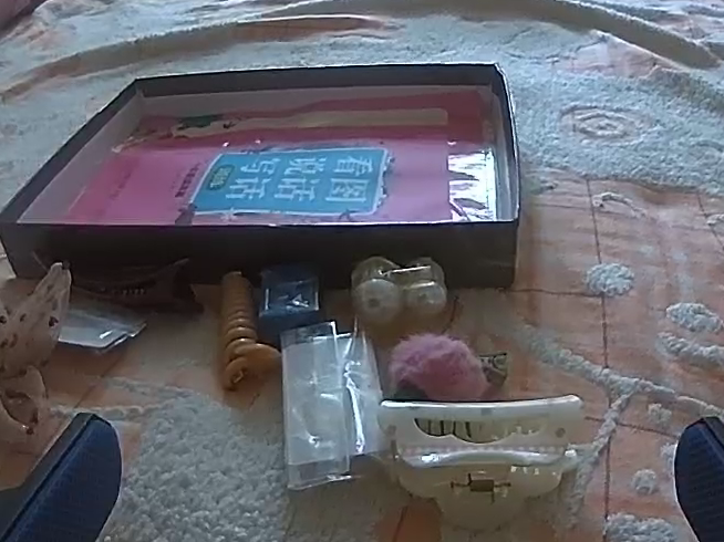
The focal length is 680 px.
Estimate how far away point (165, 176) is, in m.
0.459
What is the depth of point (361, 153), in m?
0.468
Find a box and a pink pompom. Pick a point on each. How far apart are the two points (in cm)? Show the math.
Box: pixel (254, 170), depth ≈ 45.2 cm
Pink pompom: pixel (426, 369), depth ≈ 25.8 cm
Difference across the image ≈ 14.4 cm
Depth difference = 45.2 − 25.8 = 19.4 cm
Distance = √(difference across the image² + depth difference²) = √(14.4² + 19.4²) = 24.2 cm
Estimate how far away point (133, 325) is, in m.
0.315
